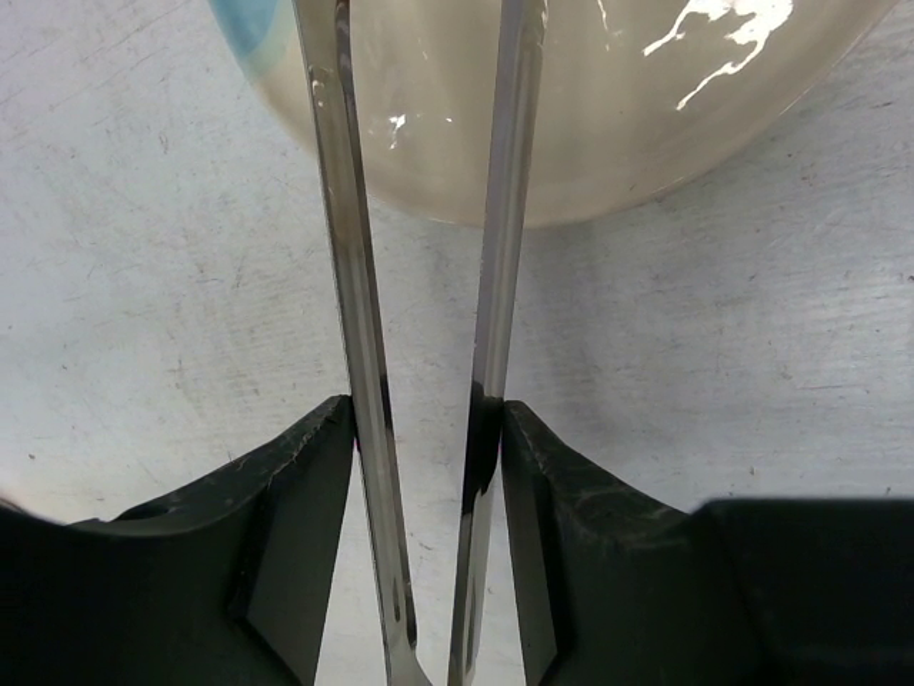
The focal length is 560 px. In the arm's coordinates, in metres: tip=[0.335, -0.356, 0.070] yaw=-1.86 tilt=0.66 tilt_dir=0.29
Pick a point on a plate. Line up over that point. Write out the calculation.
Plate: at (659, 86)
Going straight down, the gripper lands at: (495, 345)
Offset right in the image ≈ 0.047 m
Offset up in the image ≈ 0.082 m
Image right, in the arm's axes = (cos(yaw), sin(yaw)) = (cos(-1.86), sin(-1.86)) = (-0.285, -0.958)
Image up, in the arm's axes = (-sin(yaw), cos(yaw)) = (0.958, -0.285)
Move = offset right × image right + offset up × image up = 0.047 × (-0.285, -0.958) + 0.082 × (0.958, -0.285) = (0.065, -0.068) m
Goal = tip + move = (0.335, -0.356) + (0.065, -0.068) = (0.400, -0.424) m
Distance to move = √(0.065² + (-0.068)²) = 0.094 m
Lined up before moving (within 0.02 m)? 0.094 ≥ 0.02, so no
